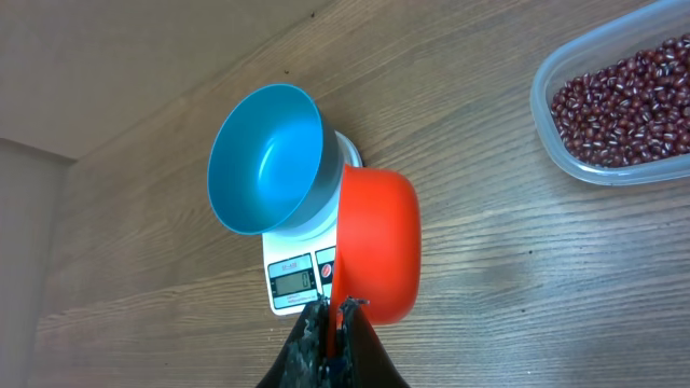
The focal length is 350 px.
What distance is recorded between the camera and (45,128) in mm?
750

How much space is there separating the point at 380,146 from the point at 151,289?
1.516 ft

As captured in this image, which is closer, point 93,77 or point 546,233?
point 546,233

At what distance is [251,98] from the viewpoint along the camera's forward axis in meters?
0.405

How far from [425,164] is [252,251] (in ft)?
0.867

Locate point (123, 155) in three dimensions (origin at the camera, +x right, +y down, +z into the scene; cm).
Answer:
(-48.1, -8.0, 76.4)

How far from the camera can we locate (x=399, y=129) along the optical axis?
41.1 cm

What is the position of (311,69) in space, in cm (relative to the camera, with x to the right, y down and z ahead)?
(-4.6, -18.1, 51.5)

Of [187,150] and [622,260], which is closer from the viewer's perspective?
[622,260]

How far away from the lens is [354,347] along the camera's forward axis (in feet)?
0.219

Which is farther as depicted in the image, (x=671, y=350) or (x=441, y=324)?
(x=441, y=324)

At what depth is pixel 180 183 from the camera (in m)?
0.621

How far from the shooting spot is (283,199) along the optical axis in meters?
0.426

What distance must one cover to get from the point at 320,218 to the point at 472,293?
0.169 meters

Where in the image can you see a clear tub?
(544,127)

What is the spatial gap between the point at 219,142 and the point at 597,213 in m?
0.390

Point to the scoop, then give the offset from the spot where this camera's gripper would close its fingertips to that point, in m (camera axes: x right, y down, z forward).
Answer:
(376, 243), offset (0.011, -0.019, 0.012)

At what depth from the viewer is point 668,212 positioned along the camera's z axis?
0.266 meters

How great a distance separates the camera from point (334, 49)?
0.499 metres
